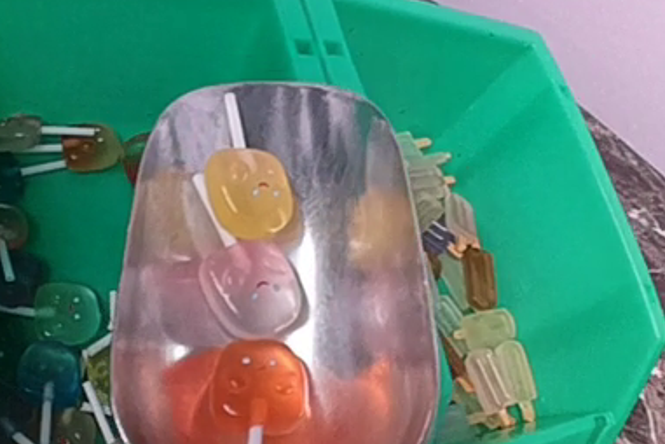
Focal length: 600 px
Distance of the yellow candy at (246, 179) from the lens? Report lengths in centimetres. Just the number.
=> 12.6
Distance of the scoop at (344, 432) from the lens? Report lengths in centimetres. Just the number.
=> 10.0
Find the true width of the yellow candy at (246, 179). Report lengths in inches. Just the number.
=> 0.7
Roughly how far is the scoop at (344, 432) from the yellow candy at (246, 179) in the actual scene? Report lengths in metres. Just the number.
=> 0.056
